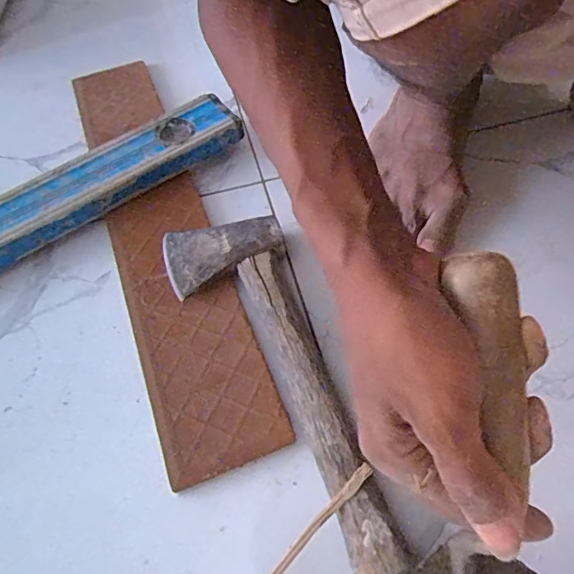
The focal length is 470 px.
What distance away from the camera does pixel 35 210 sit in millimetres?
416

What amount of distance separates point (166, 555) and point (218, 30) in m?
0.33

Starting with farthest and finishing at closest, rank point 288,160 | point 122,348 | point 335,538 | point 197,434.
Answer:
point 122,348 → point 197,434 → point 335,538 → point 288,160

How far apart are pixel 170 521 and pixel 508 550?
0.21 metres

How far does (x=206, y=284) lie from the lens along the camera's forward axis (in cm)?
38.1

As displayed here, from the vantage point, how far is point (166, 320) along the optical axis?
1.222 feet

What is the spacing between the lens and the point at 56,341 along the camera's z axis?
1.252ft

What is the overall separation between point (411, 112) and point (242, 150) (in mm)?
170

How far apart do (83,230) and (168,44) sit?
557 millimetres

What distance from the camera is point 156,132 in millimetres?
457

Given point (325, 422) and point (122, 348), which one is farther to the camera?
point (122, 348)

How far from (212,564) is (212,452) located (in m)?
0.07

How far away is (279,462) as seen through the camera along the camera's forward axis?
1.052 ft

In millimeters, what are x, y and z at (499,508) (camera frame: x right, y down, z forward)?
(85, 89, 186)

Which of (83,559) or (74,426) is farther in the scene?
(74,426)

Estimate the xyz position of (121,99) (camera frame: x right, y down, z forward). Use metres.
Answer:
(-0.190, -0.215, 0.535)

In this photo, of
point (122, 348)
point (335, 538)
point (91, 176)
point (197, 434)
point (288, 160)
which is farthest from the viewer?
point (91, 176)

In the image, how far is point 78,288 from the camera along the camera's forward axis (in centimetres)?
41.2

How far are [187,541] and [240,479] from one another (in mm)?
49

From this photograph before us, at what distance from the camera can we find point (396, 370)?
0.19m

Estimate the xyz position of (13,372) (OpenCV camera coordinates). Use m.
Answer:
(-0.215, 0.067, 0.366)

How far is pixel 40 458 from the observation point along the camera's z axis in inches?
13.13

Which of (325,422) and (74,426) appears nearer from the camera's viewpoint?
(325,422)
